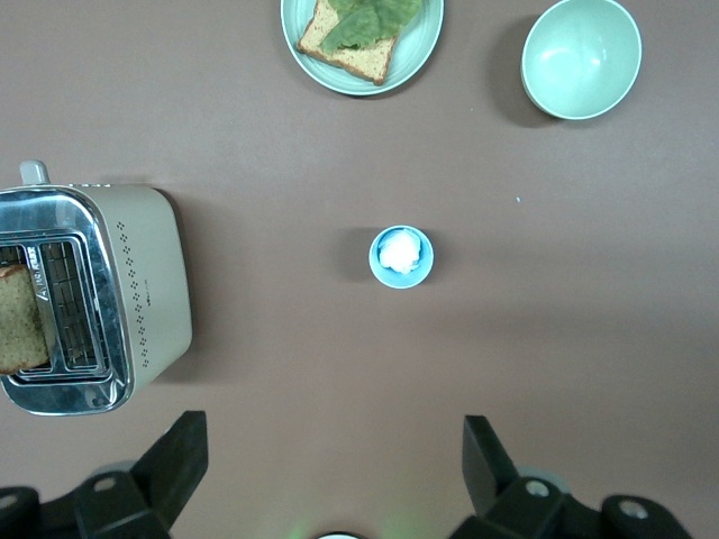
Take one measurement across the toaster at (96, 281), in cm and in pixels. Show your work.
Actual size ≈ 25.6 cm
Opposite edges: (96, 184), (96, 412)
Apparent size = 412 − 184 = 228 px
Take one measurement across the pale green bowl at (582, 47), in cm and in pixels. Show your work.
Actual size ≈ 13.5 cm
Opposite edges: (521, 60), (640, 60)
Apparent size = 640 − 521 = 119 px
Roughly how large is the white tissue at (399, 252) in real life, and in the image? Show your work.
Actual size ≈ 5.4 cm
Opposite edges: (399, 230), (399, 272)
Apparent size = 272 − 230 = 42 px
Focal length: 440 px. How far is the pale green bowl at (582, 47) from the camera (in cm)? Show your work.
Depth = focal length × actual size / apparent size = 440 × 13.5 / 119 = 49.9 cm
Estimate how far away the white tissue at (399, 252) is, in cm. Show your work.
Depth = focal length × actual size / apparent size = 440 × 5.4 / 42 = 56.6 cm
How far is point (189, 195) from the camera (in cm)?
60.5
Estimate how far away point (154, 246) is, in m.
0.53
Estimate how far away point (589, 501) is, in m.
0.67
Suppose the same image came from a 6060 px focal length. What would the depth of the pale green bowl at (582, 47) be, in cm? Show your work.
Depth = focal length × actual size / apparent size = 6060 × 13.5 / 119 = 687.5 cm
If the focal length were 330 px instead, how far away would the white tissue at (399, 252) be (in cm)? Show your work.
Depth = focal length × actual size / apparent size = 330 × 5.4 / 42 = 42.4 cm
